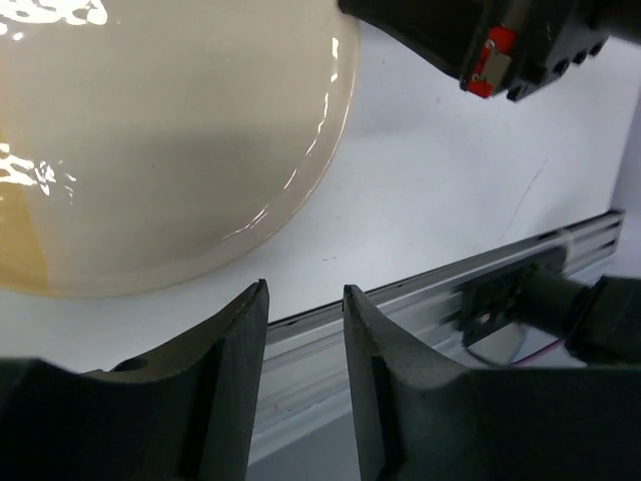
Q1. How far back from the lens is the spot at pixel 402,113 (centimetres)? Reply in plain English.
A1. The spot at pixel 402,113 sits 26.6 cm from the camera.

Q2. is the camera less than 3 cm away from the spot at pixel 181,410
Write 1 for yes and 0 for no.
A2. 0

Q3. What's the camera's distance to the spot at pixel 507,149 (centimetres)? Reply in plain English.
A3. The spot at pixel 507,149 sits 35.7 cm from the camera.

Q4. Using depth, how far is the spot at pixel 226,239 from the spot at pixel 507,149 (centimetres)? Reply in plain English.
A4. The spot at pixel 226,239 and the spot at pixel 507,149 sit about 27.8 cm from each other.

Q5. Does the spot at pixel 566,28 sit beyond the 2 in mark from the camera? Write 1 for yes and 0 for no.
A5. 1

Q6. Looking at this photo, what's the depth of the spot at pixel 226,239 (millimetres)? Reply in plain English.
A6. The distance between the lens and the spot at pixel 226,239 is 214 mm.

